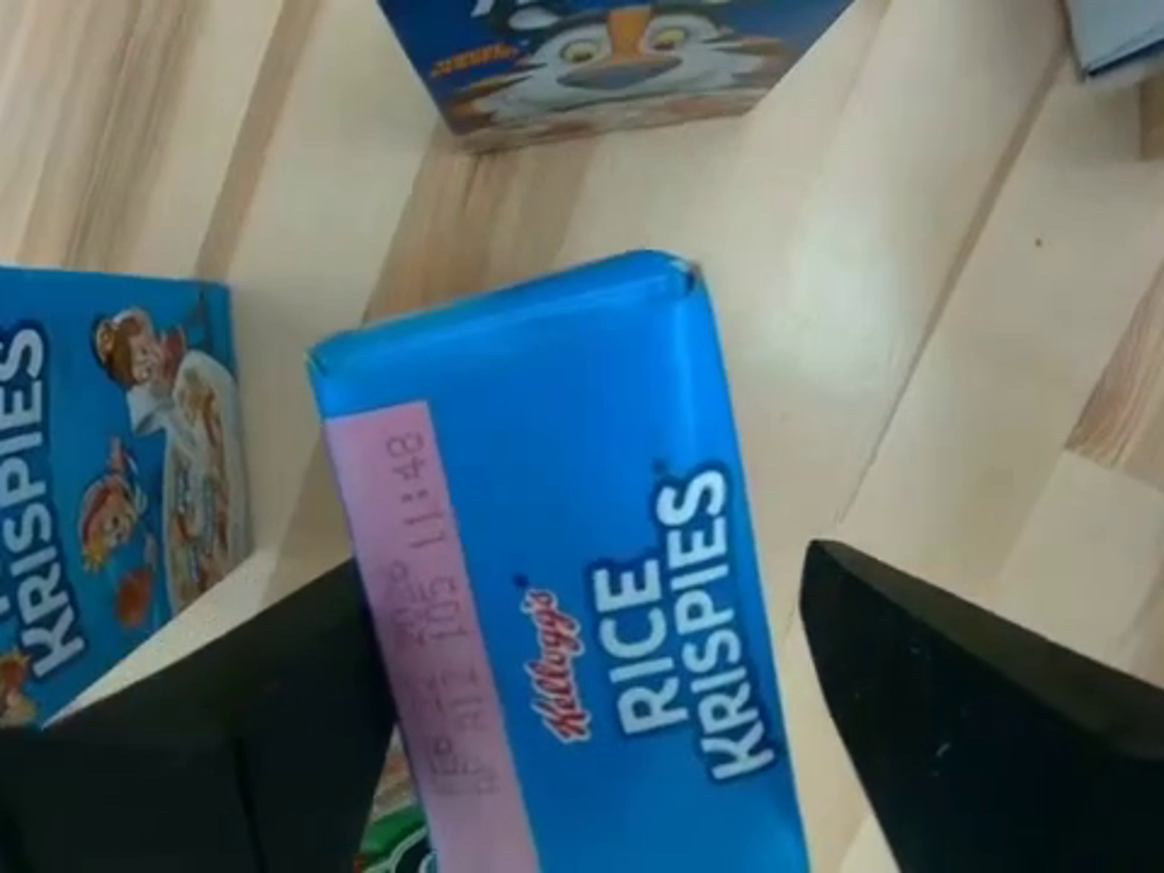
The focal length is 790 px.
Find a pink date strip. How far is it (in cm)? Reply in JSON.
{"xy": [386, 452], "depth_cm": 8.2}
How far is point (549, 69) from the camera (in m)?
0.135
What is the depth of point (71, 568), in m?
0.131
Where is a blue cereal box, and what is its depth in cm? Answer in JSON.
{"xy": [3, 500], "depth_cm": 11.6}
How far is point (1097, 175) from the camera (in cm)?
18.6
